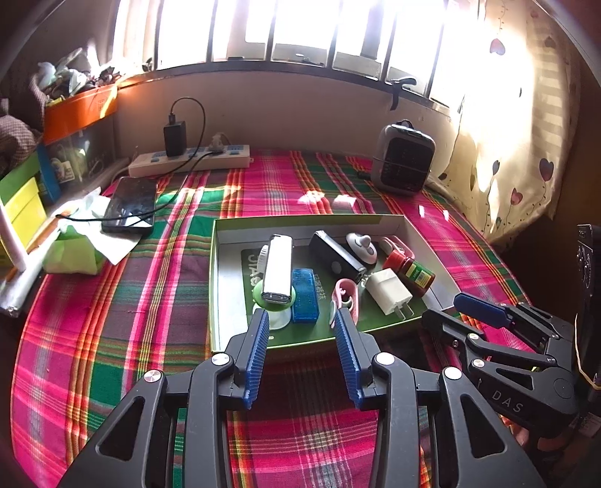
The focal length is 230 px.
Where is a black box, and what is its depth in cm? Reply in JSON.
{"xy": [336, 256], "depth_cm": 22.8}
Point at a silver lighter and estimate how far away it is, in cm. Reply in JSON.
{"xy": [279, 269], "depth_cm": 18.2}
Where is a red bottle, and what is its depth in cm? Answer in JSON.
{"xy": [411, 271], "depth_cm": 22.1}
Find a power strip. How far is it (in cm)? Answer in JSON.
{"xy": [190, 160], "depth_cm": 37.5}
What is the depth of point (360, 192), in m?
0.403
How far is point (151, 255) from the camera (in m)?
0.228
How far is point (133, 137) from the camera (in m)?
0.424
